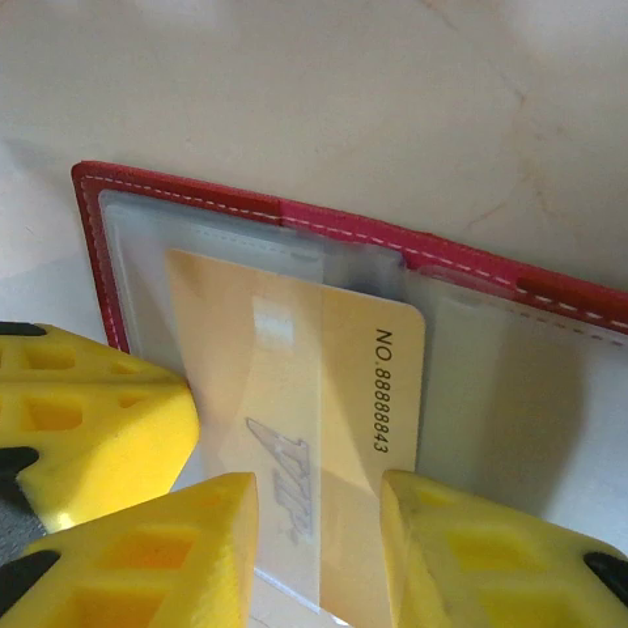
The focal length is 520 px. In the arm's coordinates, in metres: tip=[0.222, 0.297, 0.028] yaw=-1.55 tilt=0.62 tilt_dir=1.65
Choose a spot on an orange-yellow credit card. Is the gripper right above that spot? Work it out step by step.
Orange-yellow credit card: at (289, 380)
Going straight down, the gripper lands at: (346, 469)
Gap right in the picture ≈ -0.014 m
Gap up in the picture ≈ 0.016 m
Picture right, in the arm's axes = (cos(yaw), sin(yaw)) = (cos(-1.55), sin(-1.55)) = (0.021, -1.000)
Picture up, in the arm's axes = (-sin(yaw), cos(yaw)) = (1.000, 0.021)
Move = gap right * picture right + gap up * picture up = -0.014 * (0.021, -1.000) + 0.016 * (1.000, 0.021) = (0.016, 0.014) m
Target = tip + move = (0.222, 0.297) + (0.016, 0.014) = (0.238, 0.311) m
Length of the move = sqrt(0.016^2 + 0.014^2) = 0.021 m
Lined up (within 0.02 m)? 0.021 >= 0.02, so no
